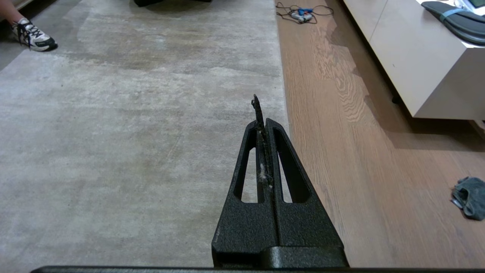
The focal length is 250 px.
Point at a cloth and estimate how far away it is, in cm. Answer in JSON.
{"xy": [470, 196], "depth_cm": 79.9}
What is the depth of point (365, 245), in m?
0.74
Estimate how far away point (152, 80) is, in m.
1.20
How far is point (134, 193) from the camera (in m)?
0.82
